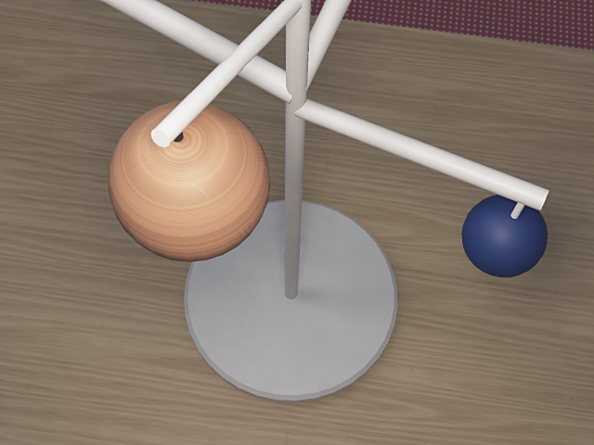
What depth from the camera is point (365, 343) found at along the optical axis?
59.8 centimetres

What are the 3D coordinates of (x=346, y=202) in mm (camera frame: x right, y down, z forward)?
(39, -16, 663)

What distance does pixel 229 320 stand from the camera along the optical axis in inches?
23.79

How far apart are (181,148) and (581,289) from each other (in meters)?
0.450

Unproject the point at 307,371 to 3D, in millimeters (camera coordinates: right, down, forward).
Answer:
(8, 105, 589)

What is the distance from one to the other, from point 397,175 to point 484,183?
313mm

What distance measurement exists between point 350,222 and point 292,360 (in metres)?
0.117

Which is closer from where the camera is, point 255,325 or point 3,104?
point 255,325

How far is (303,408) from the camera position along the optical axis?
23.29 inches

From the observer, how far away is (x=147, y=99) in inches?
27.63

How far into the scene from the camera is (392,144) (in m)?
0.373

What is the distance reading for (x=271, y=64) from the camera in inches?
14.92

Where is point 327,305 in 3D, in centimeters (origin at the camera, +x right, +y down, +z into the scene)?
(2.2, 6.1, 61.0)

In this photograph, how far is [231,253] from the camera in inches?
24.69

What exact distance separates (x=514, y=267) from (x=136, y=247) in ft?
1.122

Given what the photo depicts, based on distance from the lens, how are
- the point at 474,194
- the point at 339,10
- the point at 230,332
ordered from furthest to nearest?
the point at 474,194, the point at 230,332, the point at 339,10

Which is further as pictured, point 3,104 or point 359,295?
point 3,104

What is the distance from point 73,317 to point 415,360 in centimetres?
25.3

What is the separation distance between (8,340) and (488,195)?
15.08 inches

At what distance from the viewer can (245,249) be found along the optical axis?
62.8 cm

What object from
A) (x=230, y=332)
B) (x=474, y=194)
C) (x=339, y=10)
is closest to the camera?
(x=339, y=10)

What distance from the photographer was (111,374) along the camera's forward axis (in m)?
0.600
